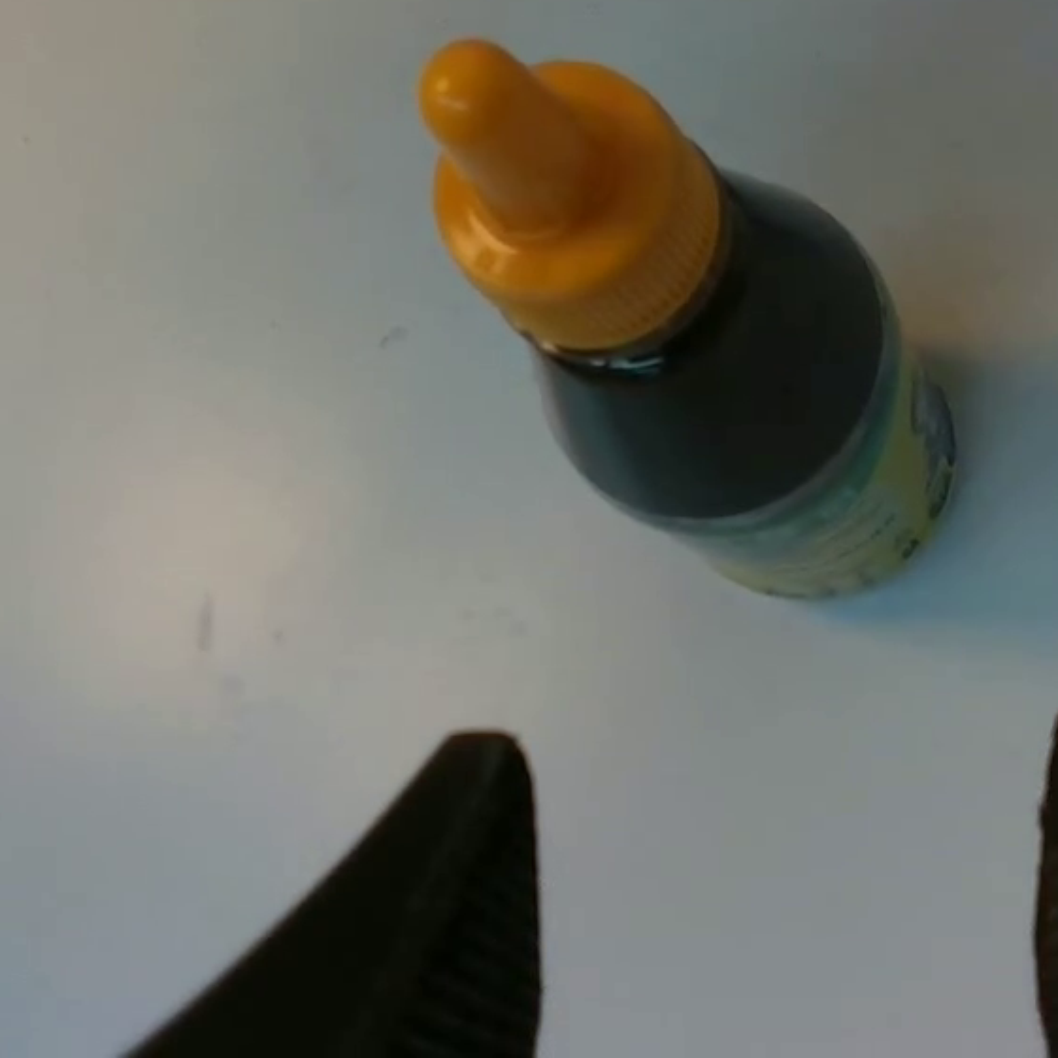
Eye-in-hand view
<question>The orange nozzle cap seen at (578,197) less wide than 2 cm? Return a boolean.</question>
<answer>False</answer>
